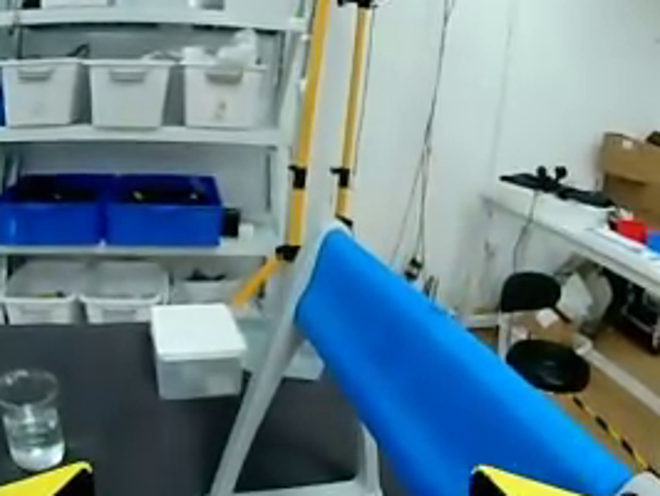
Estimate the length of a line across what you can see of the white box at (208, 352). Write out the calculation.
Physical size ~ 10.3 cm
Endpoints: (155, 352), (244, 352)
Size in pixels = 244 - 155 = 89 px
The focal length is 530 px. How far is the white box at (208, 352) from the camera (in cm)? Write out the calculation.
Depth = focal length * physical size / size in pixels = 530 * 10.3 / 89 = 61.3 cm
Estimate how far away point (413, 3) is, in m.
2.248
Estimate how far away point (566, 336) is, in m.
2.074
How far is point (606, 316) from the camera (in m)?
2.897
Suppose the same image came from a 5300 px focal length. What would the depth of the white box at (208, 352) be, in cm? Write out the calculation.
Depth = focal length * physical size / size in pixels = 5300 * 10.3 / 89 = 613.4 cm
